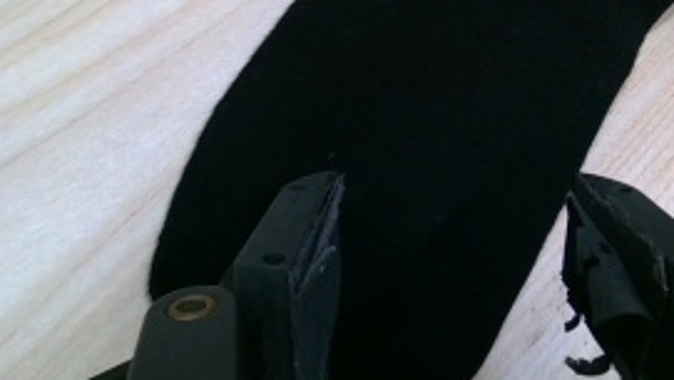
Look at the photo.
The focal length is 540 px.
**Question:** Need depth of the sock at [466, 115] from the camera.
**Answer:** About 12.7 cm

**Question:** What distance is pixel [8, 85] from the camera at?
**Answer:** About 12.6 cm

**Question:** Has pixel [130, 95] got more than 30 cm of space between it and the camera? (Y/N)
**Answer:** N

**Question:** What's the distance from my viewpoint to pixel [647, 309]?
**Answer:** About 6.8 cm

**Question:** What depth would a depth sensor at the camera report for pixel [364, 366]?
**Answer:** About 11.5 cm

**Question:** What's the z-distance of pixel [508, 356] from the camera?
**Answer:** About 11.8 cm

